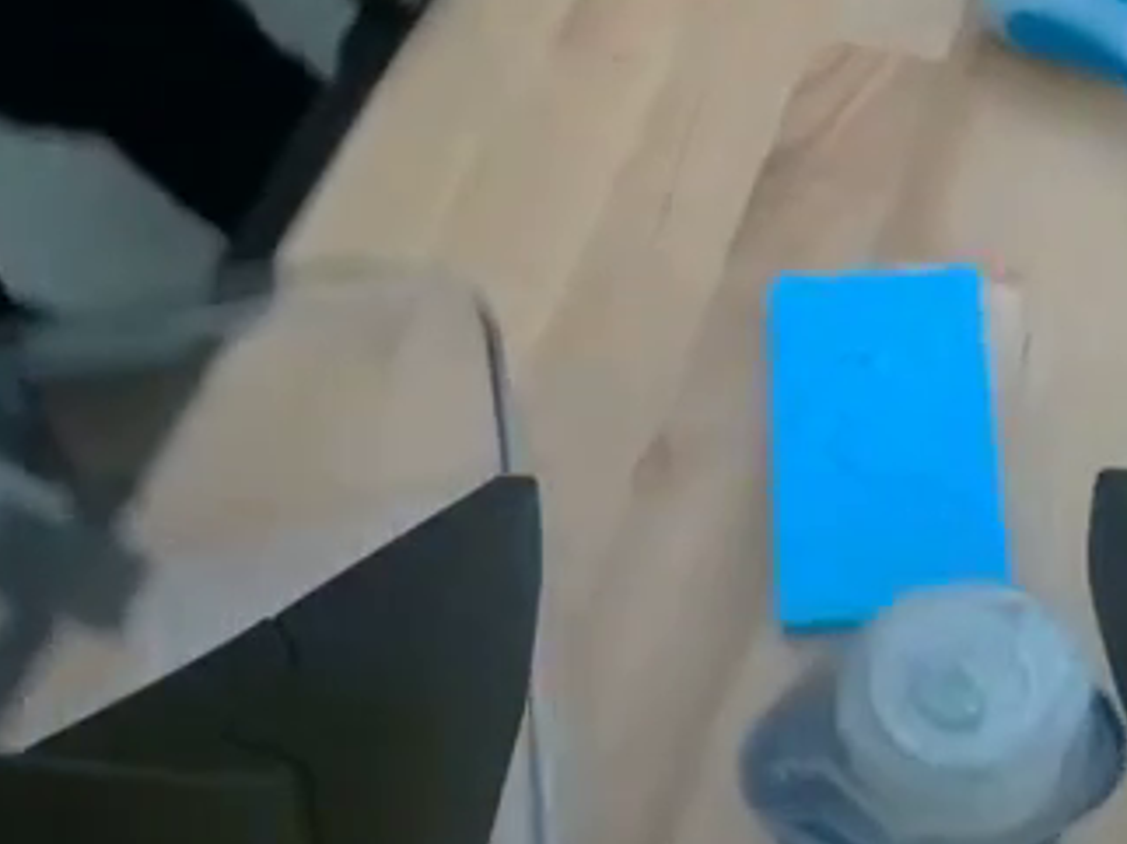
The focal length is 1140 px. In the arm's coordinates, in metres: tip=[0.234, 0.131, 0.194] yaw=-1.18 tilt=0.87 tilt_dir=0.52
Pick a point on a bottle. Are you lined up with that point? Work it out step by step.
Bottle: at (1009, 726)
Spot straight below the gripper: (873, 787)
Offset right in the image ≈ 0.020 m
Offset up in the image ≈ -0.012 m (measured parallel to the ground, though from here the point appears above the landing spot)
Image right, in the arm's axes = (cos(yaw), sin(yaw)) = (cos(-1.18), sin(-1.18)) = (0.381, -0.925)
Image up, in the arm's axes = (-sin(yaw), cos(yaw)) = (0.925, 0.381)
Move = offset right × image right + offset up × image up = 0.020 × (0.381, -0.925) + (-0.012) × (0.925, 0.381) = (-0.003, -0.023) m
Target = tip + move = (0.234, 0.131) + (-0.003, -0.023) = (0.231, 0.108) m
Length of the move = √((-0.003)² + (-0.023)²) = 0.023 m
Lined up (within 0.02 m)? 0.023 ≥ 0.02, so no
